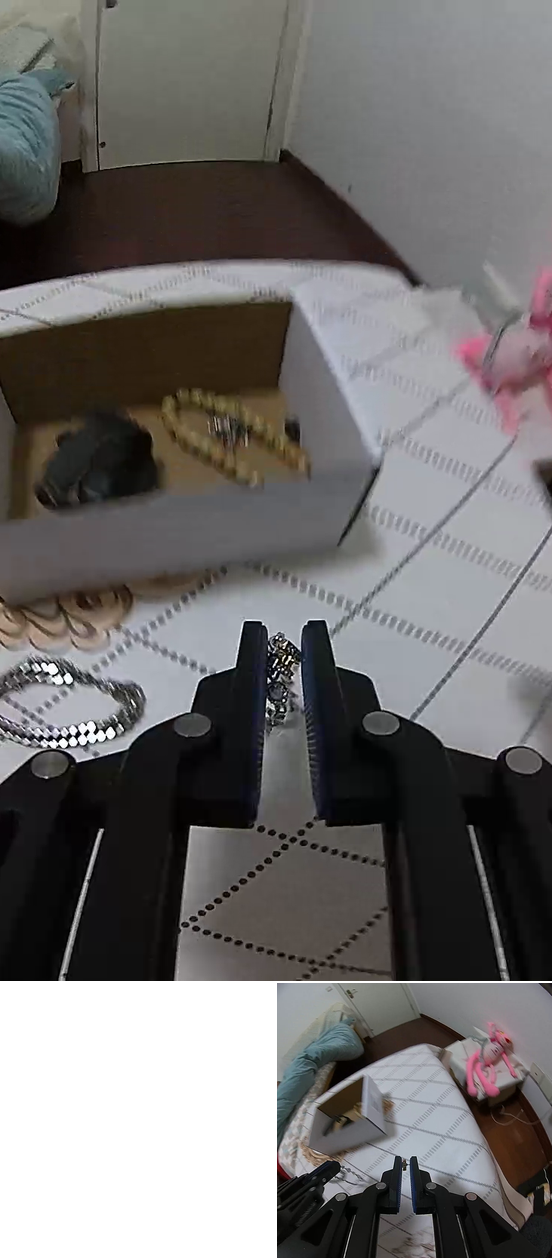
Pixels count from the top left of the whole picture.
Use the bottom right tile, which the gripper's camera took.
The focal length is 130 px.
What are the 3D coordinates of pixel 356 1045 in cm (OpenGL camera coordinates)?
(-58.3, 78.4, -108.5)

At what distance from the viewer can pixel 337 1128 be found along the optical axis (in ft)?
1.013

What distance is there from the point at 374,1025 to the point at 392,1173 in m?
2.363

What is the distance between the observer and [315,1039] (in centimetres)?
134.9

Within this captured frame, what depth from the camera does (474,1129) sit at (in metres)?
0.202

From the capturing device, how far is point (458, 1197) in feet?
0.217

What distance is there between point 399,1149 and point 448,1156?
8.8cm

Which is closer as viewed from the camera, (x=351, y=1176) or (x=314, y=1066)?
(x=351, y=1176)

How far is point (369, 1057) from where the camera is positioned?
1.430 metres

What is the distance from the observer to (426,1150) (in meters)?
0.212

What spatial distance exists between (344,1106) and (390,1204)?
0.312 m

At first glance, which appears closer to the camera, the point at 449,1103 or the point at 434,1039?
the point at 449,1103

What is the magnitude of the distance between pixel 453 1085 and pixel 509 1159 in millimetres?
539

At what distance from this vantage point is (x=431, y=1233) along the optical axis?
141mm

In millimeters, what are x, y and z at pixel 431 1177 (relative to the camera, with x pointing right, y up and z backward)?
(28, -87, -188)

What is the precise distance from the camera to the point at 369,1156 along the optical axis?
239 millimetres

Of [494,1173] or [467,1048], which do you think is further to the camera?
[467,1048]
